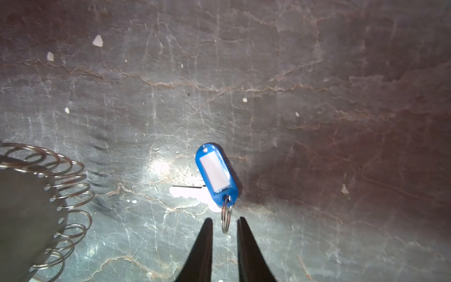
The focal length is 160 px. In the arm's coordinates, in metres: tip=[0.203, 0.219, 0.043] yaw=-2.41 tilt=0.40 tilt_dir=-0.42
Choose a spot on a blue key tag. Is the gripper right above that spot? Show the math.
Blue key tag: pixel (216, 168)
Spot straight below the gripper: (230, 203)
Error right in the image ≈ -0.012 m
Error up in the image ≈ 0.026 m
Image right, in the arm's axes = (cos(yaw), sin(yaw)) = (cos(-2.41), sin(-2.41)) = (-0.744, -0.668)
Image up, in the arm's axes = (-sin(yaw), cos(yaw)) = (0.668, -0.744)
Move = error right * image right + error up * image up = -0.012 * (-0.744, -0.668) + 0.026 * (0.668, -0.744) = (0.026, -0.011) m
Target = tip + move = (0.203, 0.219) + (0.026, -0.011) = (0.229, 0.208) m
Distance to move = sqrt(0.026^2 + (-0.011)^2) = 0.028 m
Lined up (within 0.02 m)? 0.028 >= 0.02, so no
